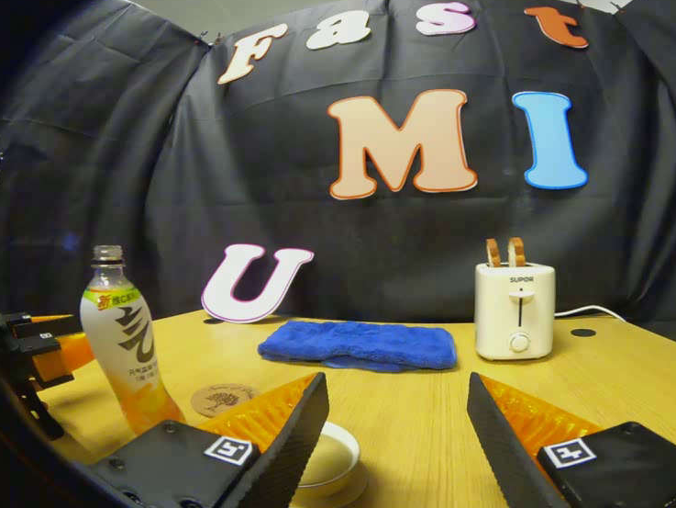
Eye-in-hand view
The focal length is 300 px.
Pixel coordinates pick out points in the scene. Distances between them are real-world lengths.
What's the distance between the point at (171,264) and the point at (488,176)? Round it.
110 cm
Give the depth of the coaster @ (223,396) relative to the camera. Round it.
33 cm
Can you estimate how far the blue towel @ (359,344) is from the coaster @ (223,396)? Round it.
23 cm
Compare the point at (603,310) with the point at (213,259): which one is closer to the camera?
the point at (603,310)
Give me the depth of the toaster @ (515,310). Round it.
37 cm
So how far away from us is the blue towel @ (359,344) in this picture? Round it.
45 cm
Depth of the point at (488,176) from the viewer? Round it.
63 cm
